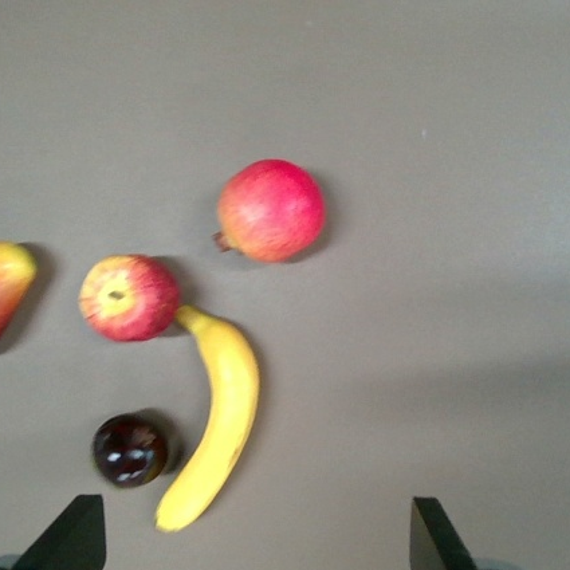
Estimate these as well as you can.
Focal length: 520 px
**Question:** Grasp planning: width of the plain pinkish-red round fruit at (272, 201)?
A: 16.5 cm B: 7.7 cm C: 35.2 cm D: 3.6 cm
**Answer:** B

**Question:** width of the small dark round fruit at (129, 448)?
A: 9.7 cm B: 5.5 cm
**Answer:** B

